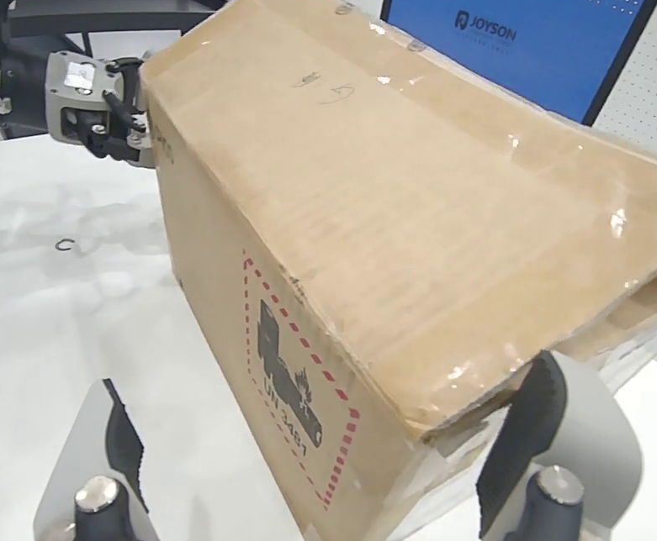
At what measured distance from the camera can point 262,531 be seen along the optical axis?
21.7 centimetres

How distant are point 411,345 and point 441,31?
2905 millimetres

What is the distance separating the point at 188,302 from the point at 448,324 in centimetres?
27.9

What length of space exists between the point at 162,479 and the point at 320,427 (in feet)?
0.457

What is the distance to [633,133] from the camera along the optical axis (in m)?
1.981

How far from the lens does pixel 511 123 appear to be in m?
0.173

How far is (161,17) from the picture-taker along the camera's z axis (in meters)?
0.731

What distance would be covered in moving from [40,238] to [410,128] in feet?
1.229

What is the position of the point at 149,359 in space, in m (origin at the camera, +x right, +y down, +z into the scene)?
(-0.137, 0.070, 0.301)

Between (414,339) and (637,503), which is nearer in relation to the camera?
(414,339)

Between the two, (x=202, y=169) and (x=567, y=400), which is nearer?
(x=567, y=400)

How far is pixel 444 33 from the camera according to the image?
255.9 centimetres

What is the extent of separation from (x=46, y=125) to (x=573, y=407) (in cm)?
38.9

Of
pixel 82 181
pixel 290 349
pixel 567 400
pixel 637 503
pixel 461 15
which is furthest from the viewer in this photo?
pixel 461 15

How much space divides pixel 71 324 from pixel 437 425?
312mm

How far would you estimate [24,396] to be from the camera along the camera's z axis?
26.2cm

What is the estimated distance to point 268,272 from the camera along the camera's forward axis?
16.0 centimetres

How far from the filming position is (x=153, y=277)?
373mm

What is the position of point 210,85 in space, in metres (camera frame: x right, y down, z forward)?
(-0.065, -0.098, 0.238)

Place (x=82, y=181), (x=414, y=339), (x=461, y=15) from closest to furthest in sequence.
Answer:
(x=414, y=339), (x=82, y=181), (x=461, y=15)

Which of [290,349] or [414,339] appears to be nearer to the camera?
[414,339]

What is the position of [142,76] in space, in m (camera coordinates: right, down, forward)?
(-0.116, -0.117, 0.269)

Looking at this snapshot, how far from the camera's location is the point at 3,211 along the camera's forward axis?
1.370 ft
